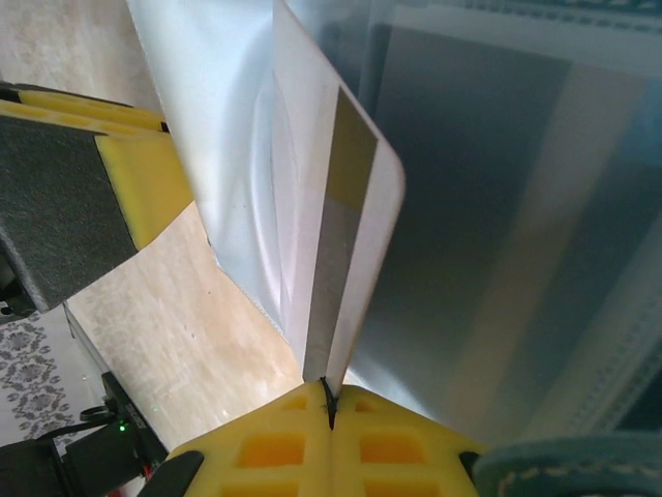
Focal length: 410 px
1. Give the depth of the credit card located at (352,238) relative to the camera. Round it. Answer in a sentence.
I'd estimate 7 cm.
2. Give the depth of the point at (16,341) relative to the camera. Round it. Answer in a sentence.
I'd estimate 60 cm.
3. Give the depth of the point at (328,364) relative to the camera. Round it. Answer in a sentence.
I'd estimate 8 cm.
